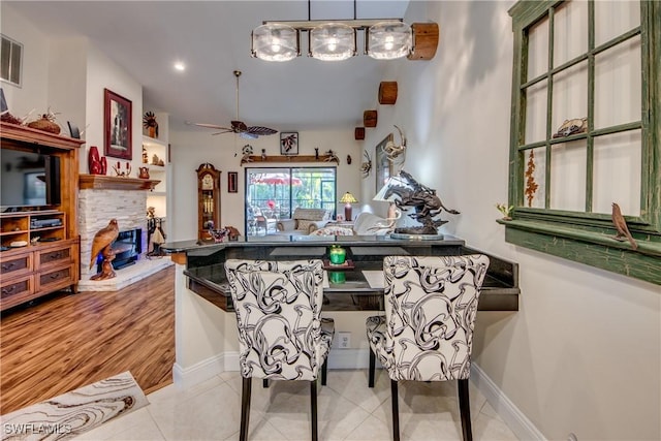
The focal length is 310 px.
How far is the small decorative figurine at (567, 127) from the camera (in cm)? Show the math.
Edge pixels: (554, 133), (587, 128)
Physical size ≈ 13.3 cm
Size in the image = √((587 − 554)² + (133 − 128)²) = 33 px
Distance = focal length × physical size ÷ size in the image = 310 × 13.3 ÷ 33 = 124.9 cm
